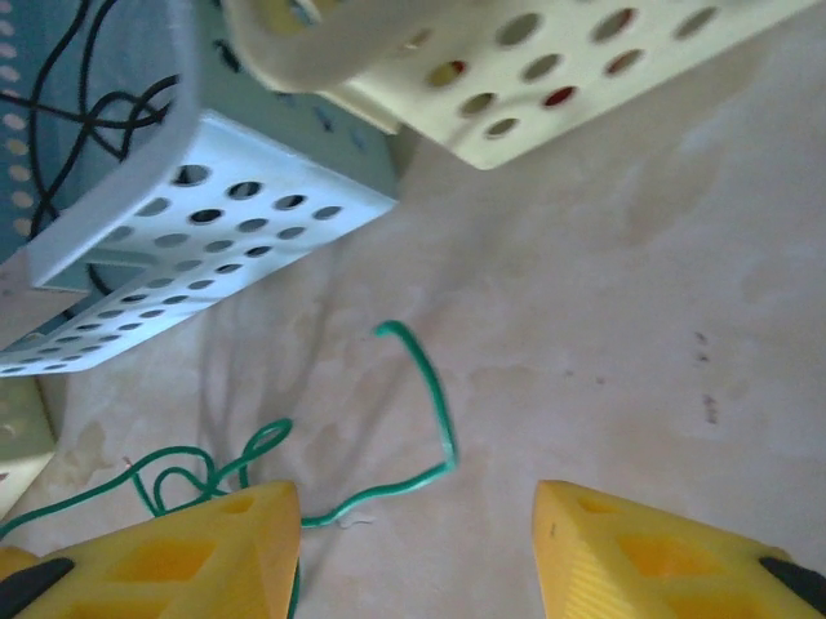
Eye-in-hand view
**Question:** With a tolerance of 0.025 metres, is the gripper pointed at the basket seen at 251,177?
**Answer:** No

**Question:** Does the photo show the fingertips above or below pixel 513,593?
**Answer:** Above

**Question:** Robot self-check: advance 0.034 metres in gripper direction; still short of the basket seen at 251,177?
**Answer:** Yes

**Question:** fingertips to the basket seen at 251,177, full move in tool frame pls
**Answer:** Left 0.037 metres, up 0.051 metres, forward 0.049 metres

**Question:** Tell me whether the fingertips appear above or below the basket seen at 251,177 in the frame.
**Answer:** Below

